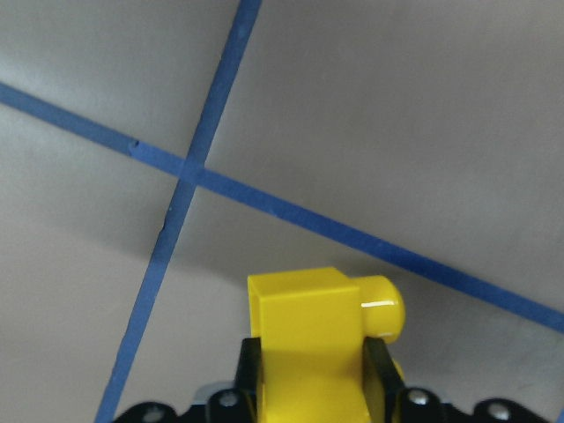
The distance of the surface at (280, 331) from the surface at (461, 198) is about 12 centimetres.
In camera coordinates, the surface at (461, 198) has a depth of 21 centimetres.
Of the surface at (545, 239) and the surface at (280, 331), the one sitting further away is the surface at (545, 239).
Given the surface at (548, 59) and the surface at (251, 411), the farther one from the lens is the surface at (548, 59).
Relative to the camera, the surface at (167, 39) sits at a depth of 21 centimetres.
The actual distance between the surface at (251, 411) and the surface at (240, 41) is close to 17 centimetres.
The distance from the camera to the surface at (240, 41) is 20 centimetres.
